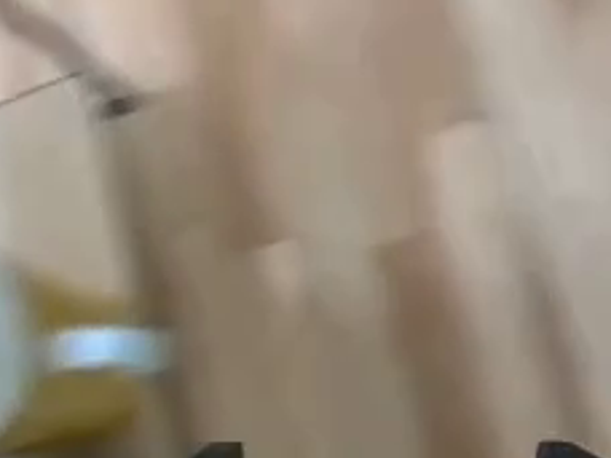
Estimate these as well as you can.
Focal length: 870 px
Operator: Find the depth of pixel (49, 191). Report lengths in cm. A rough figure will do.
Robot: 48 centimetres
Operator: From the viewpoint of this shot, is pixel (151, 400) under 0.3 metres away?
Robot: Nope
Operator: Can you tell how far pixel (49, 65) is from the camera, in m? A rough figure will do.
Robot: 0.56 metres
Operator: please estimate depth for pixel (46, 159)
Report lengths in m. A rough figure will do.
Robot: 0.49 metres
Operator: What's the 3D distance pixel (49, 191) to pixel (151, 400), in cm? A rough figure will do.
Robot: 13 centimetres
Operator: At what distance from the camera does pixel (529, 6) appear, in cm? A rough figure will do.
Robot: 47 centimetres
